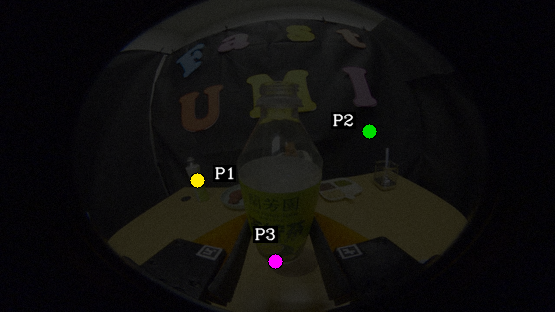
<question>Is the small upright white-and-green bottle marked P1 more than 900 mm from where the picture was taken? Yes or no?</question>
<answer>No.</answer>
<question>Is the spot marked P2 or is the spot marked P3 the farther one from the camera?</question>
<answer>The spot marked P2.</answer>
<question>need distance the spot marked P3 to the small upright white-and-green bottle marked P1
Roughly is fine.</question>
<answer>~491 mm.</answer>
